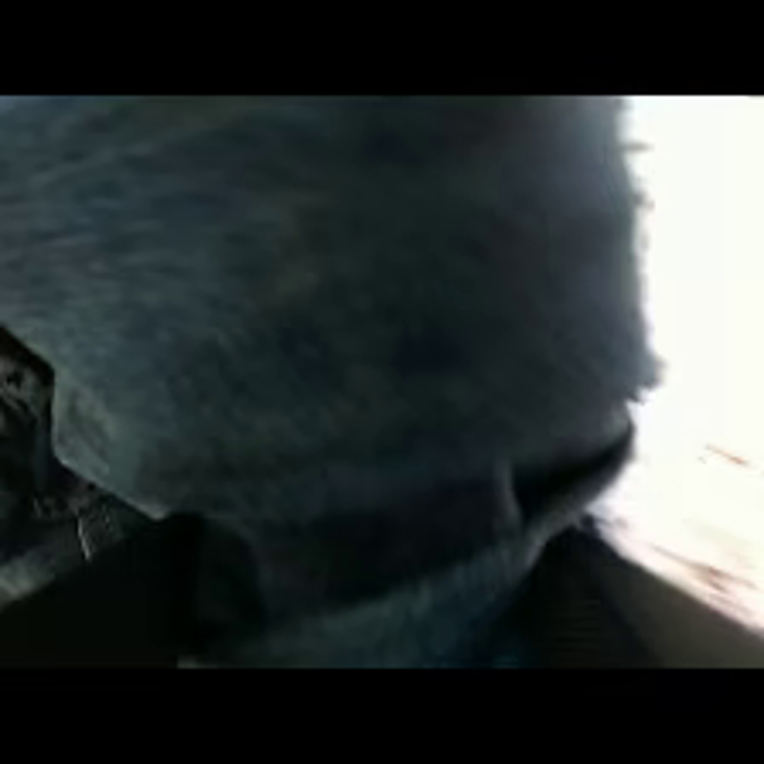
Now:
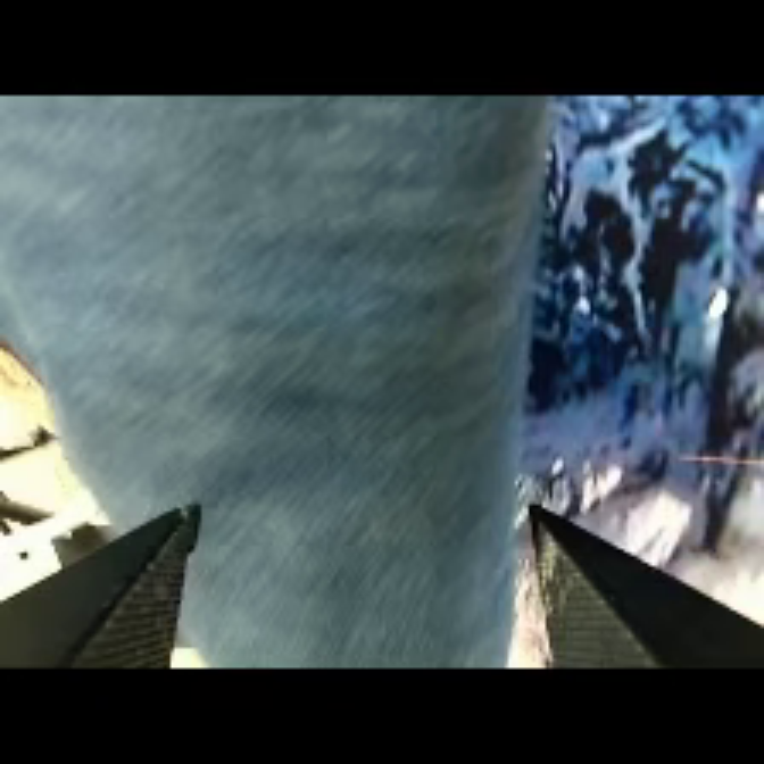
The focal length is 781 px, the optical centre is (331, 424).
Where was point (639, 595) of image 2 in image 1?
on the gripper
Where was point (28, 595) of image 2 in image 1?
on the gripper
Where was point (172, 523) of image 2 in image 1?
on the gripper
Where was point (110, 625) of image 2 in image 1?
on the gripper
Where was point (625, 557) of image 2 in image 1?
on the gripper
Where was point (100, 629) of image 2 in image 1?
on the gripper
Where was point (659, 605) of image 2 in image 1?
on the gripper
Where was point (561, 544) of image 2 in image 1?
on the gripper
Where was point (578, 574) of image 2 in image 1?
on the gripper
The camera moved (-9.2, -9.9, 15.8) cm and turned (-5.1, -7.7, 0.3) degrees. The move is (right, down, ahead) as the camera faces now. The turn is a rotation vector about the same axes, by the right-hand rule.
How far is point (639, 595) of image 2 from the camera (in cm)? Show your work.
In image 1: it moves with the camera, so can't triangulate
Depth by eye: about 12.1 cm
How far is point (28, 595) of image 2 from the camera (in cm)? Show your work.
In image 1: it moves with the camera, so can't triangulate
Depth by eye: about 11.9 cm
